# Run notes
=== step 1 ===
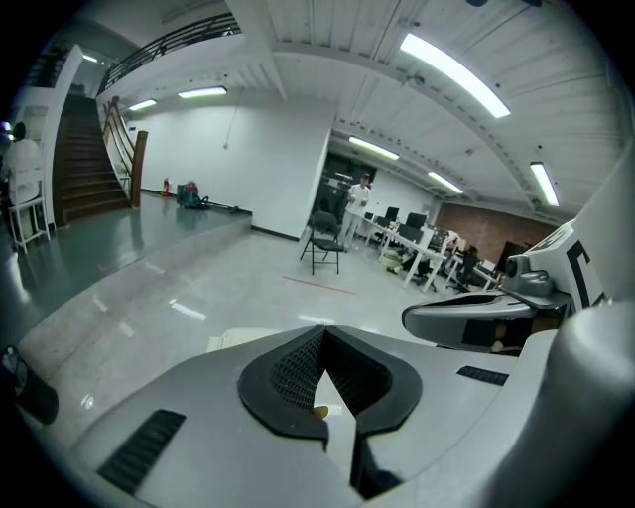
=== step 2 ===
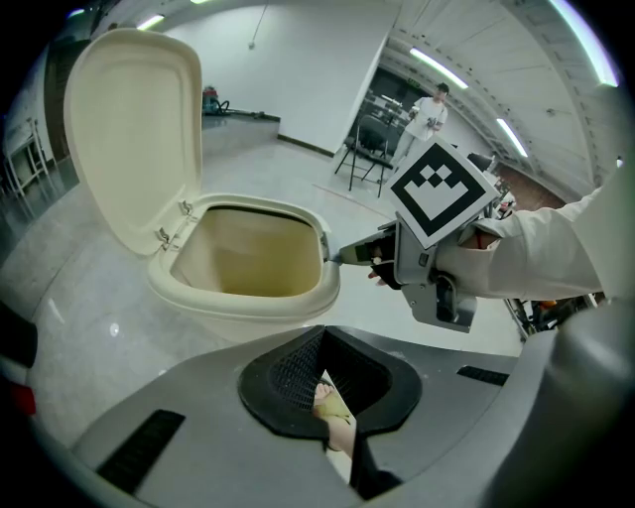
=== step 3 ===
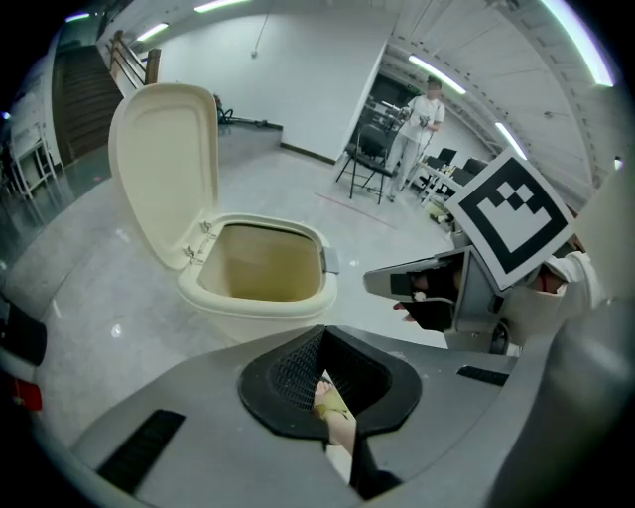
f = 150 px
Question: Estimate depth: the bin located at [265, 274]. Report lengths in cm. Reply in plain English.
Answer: Roughly 45 cm from the viewpoint.

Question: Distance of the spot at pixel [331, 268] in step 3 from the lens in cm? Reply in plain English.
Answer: 28 cm.

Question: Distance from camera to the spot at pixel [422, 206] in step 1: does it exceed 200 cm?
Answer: yes

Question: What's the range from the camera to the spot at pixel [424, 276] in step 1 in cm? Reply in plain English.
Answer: Looks like 261 cm.

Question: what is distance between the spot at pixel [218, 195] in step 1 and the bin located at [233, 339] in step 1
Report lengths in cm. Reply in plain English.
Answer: 314 cm

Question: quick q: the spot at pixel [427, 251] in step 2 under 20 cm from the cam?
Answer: yes

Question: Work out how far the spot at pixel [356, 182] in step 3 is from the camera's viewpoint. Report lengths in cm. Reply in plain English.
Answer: The depth is 194 cm.

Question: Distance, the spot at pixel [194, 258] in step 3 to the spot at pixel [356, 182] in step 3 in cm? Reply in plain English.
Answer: Straight line: 212 cm.

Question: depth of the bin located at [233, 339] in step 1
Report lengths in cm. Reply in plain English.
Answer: The camera is 47 cm from the bin located at [233, 339] in step 1.

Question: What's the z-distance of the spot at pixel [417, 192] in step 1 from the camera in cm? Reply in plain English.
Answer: Roughly 469 cm from the viewpoint.

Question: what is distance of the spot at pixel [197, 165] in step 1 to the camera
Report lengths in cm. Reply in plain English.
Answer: About 235 cm.

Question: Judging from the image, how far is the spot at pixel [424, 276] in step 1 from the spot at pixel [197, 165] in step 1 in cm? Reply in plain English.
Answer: The distance is about 516 cm.

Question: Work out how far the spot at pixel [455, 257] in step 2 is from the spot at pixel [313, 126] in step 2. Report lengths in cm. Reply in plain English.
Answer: That's roughly 273 cm.

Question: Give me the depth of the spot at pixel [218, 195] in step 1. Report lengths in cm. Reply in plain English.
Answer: About 261 cm.

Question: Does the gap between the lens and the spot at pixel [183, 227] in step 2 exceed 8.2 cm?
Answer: yes

